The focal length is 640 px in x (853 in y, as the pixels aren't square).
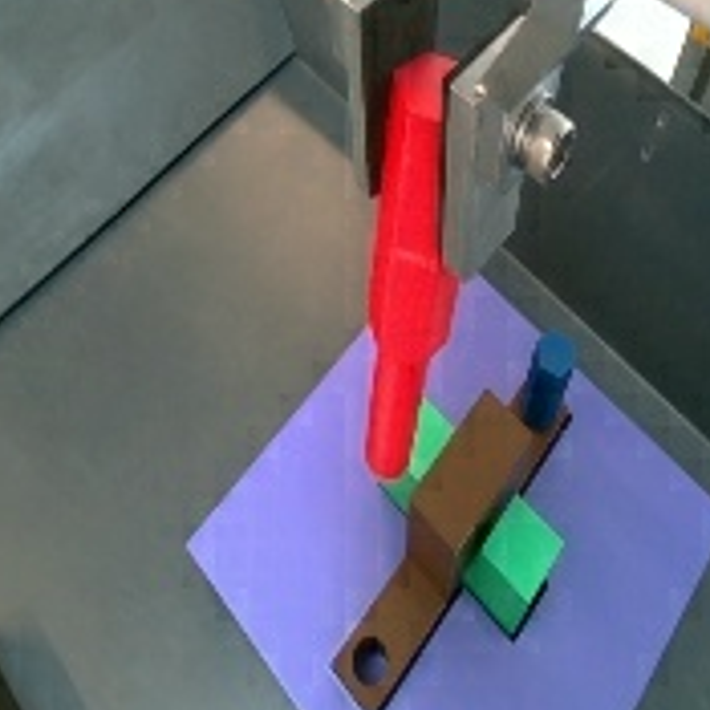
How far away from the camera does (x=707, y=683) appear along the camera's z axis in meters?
0.383

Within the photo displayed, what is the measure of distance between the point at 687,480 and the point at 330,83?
39.4 cm

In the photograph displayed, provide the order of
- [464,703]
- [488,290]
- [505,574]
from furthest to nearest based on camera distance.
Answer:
[488,290] → [464,703] → [505,574]

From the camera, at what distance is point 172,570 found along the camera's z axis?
0.430 metres

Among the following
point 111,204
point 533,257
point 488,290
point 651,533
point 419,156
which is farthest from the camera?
point 111,204

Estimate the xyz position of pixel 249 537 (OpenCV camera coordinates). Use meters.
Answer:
(-0.061, 0.080, 0.379)

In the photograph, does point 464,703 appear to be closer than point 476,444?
No

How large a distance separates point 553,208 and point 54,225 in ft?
1.278

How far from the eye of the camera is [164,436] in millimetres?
466

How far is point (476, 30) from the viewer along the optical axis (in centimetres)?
44.0

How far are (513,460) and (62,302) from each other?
1.234 feet

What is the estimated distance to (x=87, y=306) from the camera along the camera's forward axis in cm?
50.9

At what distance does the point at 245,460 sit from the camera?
45.5 centimetres

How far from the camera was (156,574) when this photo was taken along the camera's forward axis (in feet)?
1.409

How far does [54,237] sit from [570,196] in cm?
39.9

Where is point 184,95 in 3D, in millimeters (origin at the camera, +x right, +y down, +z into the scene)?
(-147, -169, 554)

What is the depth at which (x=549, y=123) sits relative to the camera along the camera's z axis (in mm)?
113

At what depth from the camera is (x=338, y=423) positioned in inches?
15.85

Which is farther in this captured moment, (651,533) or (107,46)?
(107,46)

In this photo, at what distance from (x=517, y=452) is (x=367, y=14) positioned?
20.9cm

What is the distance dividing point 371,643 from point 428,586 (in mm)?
39

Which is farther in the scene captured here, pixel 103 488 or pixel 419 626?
pixel 103 488

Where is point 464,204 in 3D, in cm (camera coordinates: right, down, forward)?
(2.5, -2.5, 14.1)
